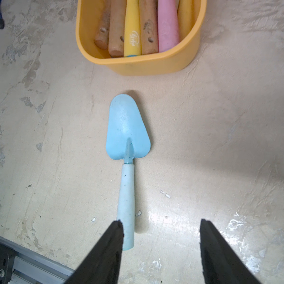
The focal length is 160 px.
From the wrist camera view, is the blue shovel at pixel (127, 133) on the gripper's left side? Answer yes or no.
Yes
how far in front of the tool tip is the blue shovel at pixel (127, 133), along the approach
About 163 mm
